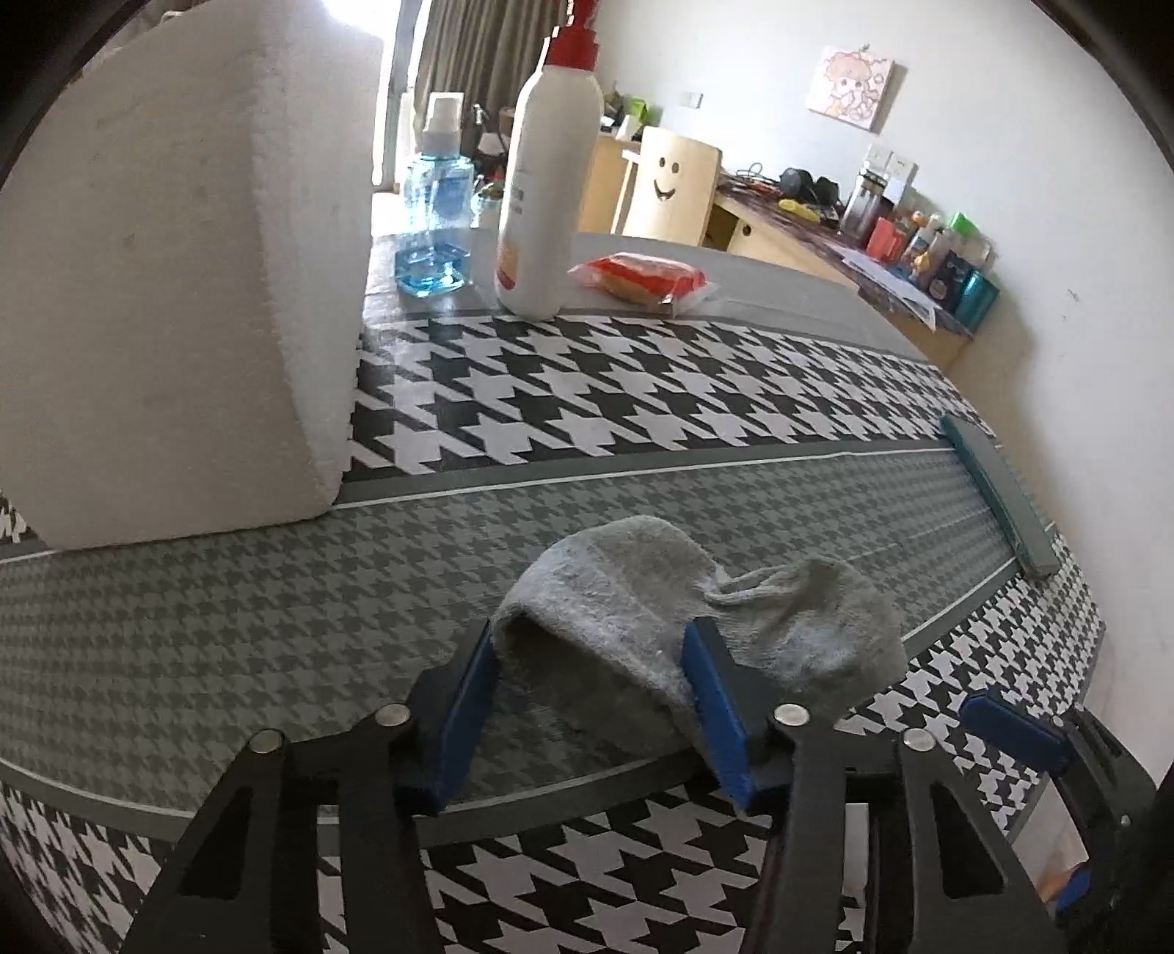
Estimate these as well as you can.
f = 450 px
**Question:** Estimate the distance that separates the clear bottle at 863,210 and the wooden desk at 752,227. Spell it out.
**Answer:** forty-two centimetres

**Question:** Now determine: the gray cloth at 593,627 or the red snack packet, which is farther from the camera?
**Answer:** the red snack packet

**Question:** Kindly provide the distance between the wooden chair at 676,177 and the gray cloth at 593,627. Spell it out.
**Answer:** one hundred eleven centimetres

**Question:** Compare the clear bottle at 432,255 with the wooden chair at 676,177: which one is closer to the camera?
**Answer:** the clear bottle

